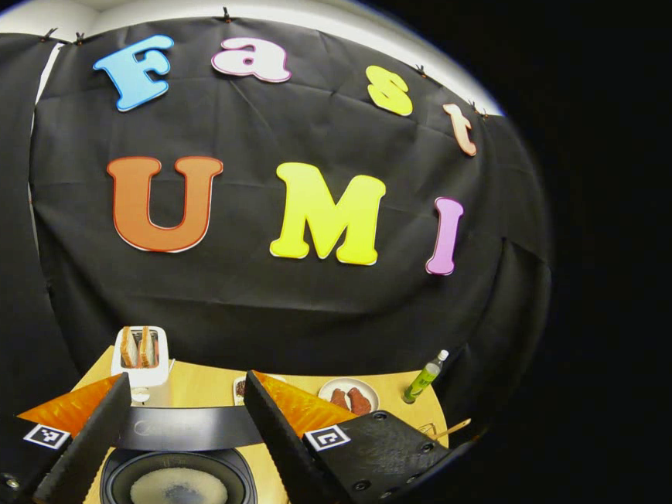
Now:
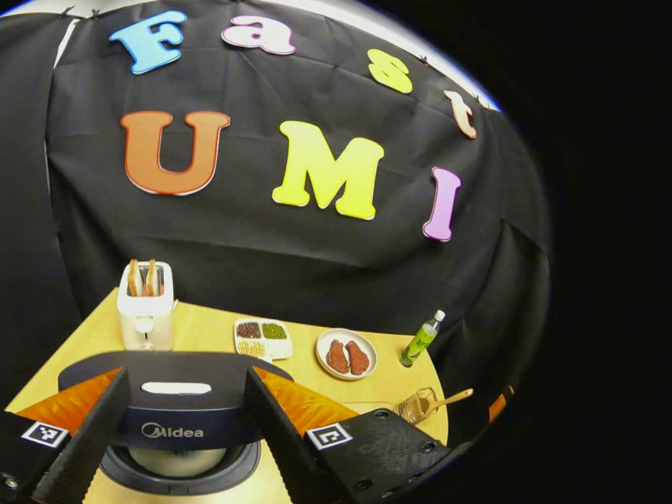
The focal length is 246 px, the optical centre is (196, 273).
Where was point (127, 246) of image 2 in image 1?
[120, 305]
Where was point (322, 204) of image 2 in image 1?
[323, 254]
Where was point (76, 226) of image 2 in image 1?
[67, 281]
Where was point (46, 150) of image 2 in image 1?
[31, 199]
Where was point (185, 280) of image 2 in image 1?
[181, 339]
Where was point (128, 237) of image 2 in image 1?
[120, 296]
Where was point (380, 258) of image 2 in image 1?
[383, 302]
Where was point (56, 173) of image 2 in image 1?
[43, 225]
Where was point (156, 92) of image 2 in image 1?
[143, 133]
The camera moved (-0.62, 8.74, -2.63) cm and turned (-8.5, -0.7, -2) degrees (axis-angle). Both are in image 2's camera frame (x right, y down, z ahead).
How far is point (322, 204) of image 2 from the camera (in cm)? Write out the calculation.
Same point in image 1: (323, 254)
Lens distortion: too large to triangulate
Depth by eye ≈ 62.2 cm
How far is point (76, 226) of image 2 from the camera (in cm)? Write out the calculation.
Same point in image 1: (67, 281)
Lens distortion: too large to triangulate
Depth by eye ≈ 76.7 cm
